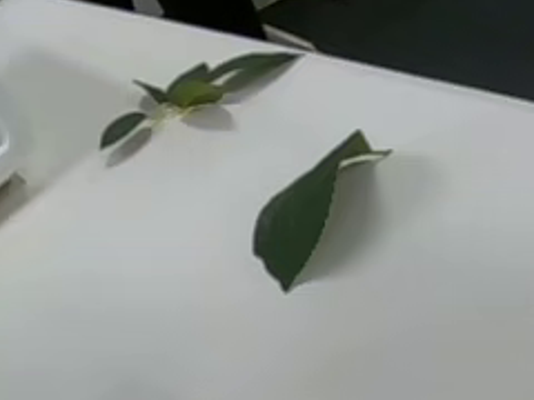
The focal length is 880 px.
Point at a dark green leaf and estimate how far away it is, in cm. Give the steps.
Pixel: (285, 234)
Edges: (265, 266), (359, 131)
Size in pixels = sqrt((359 - 265)^2 + (266 - 131)^2) = 165 px
Real size ≈ 9.2 cm
Depth = focal length * real size / size in pixels = 880 * 9.2 / 165 = 49.1 cm
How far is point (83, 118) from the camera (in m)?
0.723
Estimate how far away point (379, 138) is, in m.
0.536
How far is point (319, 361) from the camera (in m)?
0.431
